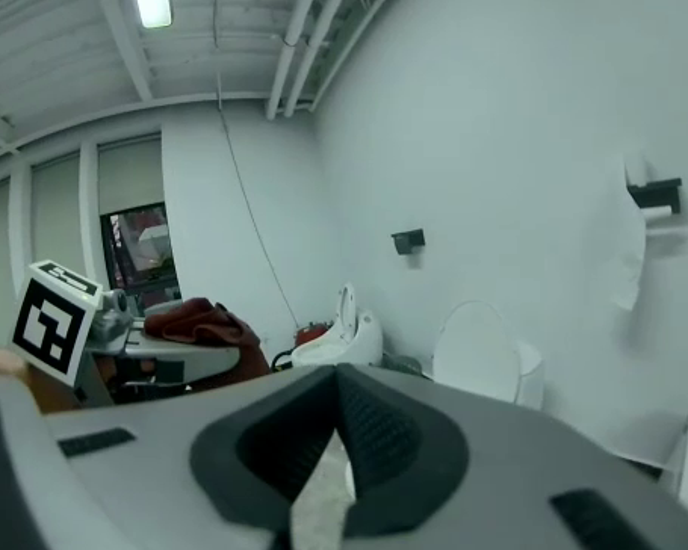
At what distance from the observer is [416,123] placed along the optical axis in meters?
1.060

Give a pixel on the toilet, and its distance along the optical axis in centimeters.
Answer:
(486,355), 68.6 centimeters

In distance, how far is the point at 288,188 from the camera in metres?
2.112

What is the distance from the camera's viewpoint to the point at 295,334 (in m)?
2.144

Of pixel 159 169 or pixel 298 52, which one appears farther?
pixel 159 169

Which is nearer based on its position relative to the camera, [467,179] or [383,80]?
[467,179]

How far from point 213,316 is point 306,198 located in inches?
84.94

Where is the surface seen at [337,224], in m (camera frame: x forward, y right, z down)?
(2.196, -0.057, -0.495)

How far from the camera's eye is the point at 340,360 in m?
1.449

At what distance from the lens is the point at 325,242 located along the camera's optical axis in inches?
88.41

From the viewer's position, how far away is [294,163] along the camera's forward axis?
2.122m

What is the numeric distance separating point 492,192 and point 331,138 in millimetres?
1601

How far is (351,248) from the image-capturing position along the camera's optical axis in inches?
81.38

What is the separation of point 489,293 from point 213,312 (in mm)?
1118

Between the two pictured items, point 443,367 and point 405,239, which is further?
point 405,239

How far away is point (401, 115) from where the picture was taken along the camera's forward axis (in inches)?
44.39

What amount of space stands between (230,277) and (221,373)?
6.512 ft

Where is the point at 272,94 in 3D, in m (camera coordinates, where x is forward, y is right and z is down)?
(1.598, -0.621, -1.575)
